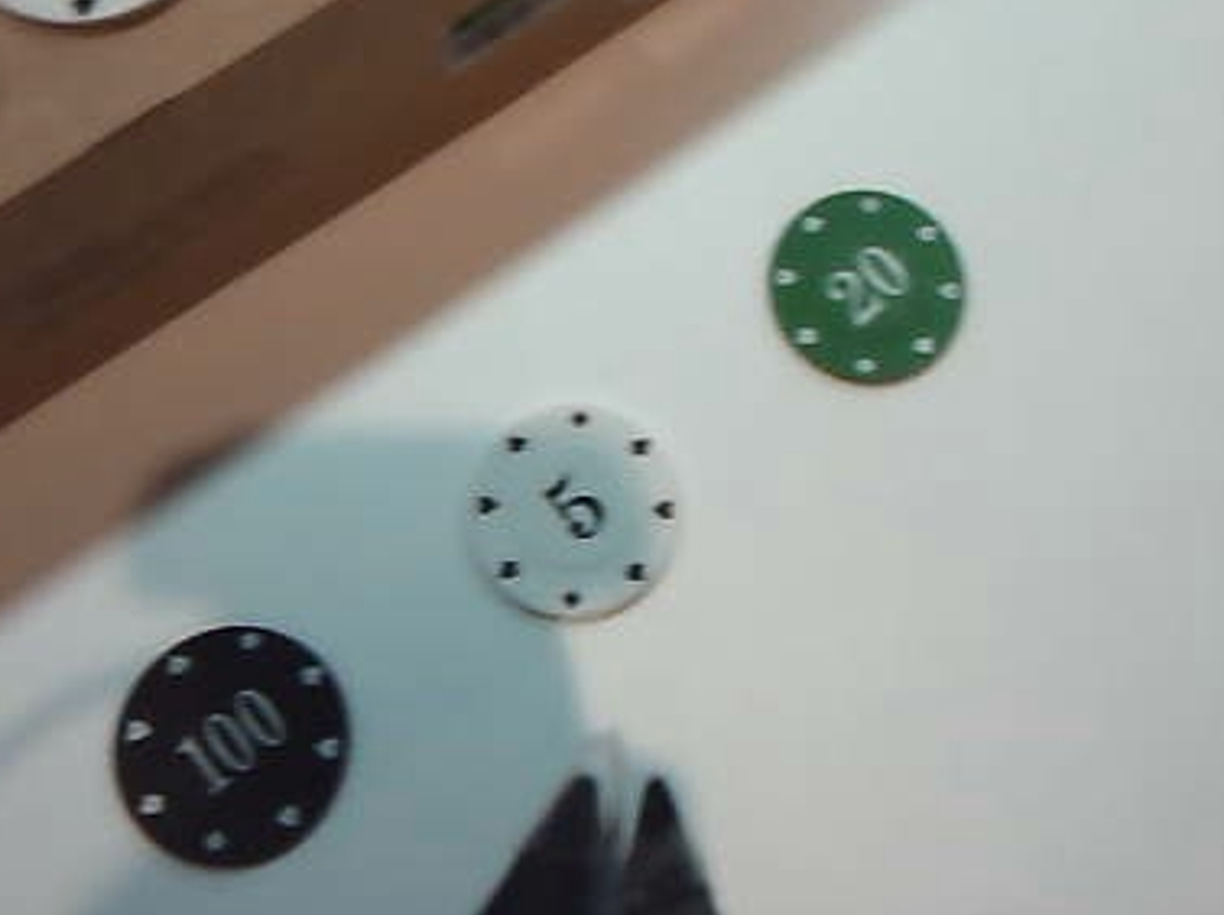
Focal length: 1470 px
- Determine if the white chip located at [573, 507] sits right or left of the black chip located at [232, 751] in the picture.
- Right.
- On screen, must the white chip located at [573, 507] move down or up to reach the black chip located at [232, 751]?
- Down.
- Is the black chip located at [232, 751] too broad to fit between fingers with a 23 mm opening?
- Yep.
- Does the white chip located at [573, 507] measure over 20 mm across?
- Yep.
